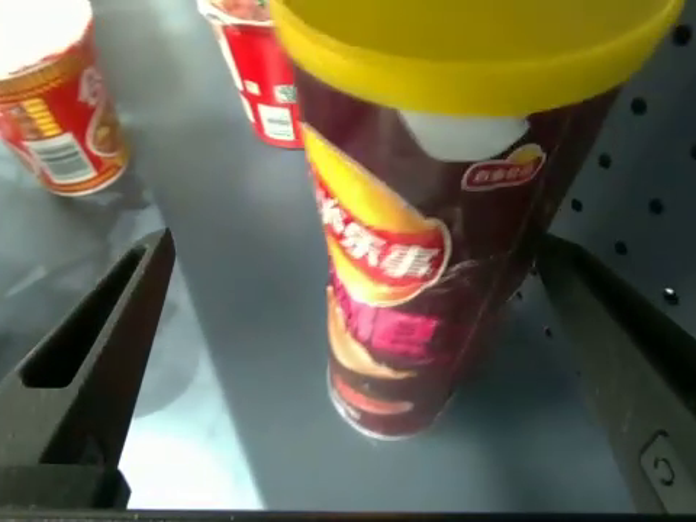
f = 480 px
Say which is more distant from the camera: the spot at pixel [429, 290] or the spot at pixel [529, 29]. Answer in a sentence. The spot at pixel [429, 290] is more distant.
Say which is more distant from the camera: the spot at pixel [94, 142] or the spot at pixel [631, 470]. Answer in a sentence. The spot at pixel [94, 142] is more distant.
Say which is more distant from the camera: the spot at pixel [141, 341] or the spot at pixel [86, 442]. Answer in a sentence. The spot at pixel [141, 341] is more distant.
Tell me how far into the scene the spot at pixel [512, 128] sits, measured from the camera. Tell me briefly. About 7.5cm.
Can you measure the spot at pixel [86, 442] to the spot at pixel [529, 29]? Tell me briefly. About 9.2cm.
